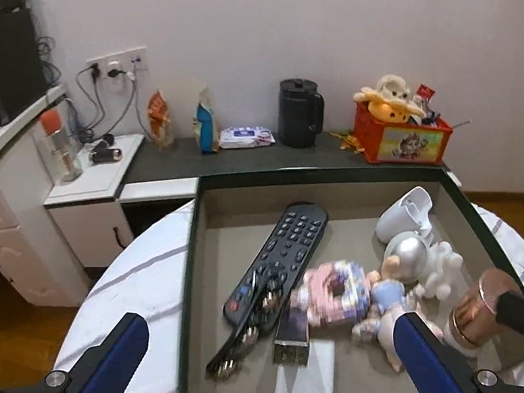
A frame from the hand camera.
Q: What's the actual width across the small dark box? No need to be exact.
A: 2 centimetres
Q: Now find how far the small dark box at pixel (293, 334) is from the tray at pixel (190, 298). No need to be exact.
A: 8 centimetres
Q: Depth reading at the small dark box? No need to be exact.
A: 19 centimetres
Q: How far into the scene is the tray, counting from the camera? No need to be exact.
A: 21 centimetres
